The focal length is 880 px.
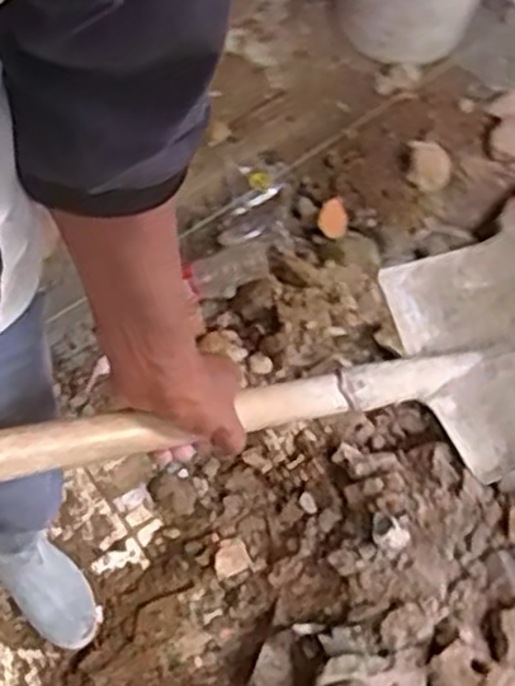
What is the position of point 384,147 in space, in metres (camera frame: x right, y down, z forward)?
(0.235, -0.368, 1.718)

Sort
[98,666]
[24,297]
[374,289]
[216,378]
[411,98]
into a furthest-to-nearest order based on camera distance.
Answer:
[411,98]
[374,289]
[98,666]
[216,378]
[24,297]

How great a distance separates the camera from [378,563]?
1167 millimetres

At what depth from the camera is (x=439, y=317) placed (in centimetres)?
91.6

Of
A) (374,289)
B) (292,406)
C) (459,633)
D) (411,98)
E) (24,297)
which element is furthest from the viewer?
(411,98)

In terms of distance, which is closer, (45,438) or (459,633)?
(45,438)

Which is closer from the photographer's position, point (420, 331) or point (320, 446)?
point (420, 331)

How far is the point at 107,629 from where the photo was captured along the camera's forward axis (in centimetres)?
125.0

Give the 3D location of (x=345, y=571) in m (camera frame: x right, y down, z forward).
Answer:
(0.114, 0.304, 1.185)

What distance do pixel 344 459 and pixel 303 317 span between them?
0.274 m

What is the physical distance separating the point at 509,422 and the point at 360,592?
15.21 inches

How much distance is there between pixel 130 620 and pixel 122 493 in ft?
0.656

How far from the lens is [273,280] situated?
151.6 cm

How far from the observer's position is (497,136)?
1.744 m

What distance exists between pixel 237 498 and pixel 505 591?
1.328 ft

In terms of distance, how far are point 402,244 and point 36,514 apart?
3.044 feet

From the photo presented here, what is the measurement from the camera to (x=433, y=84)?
178.7 cm

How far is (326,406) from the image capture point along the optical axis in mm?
752

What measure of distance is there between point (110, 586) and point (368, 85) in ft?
3.489

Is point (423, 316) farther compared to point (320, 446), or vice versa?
point (320, 446)

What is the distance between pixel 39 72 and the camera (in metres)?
0.367

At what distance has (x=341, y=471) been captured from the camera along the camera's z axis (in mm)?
1294

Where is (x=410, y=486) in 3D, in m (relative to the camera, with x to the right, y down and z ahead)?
(0.203, 0.195, 1.225)
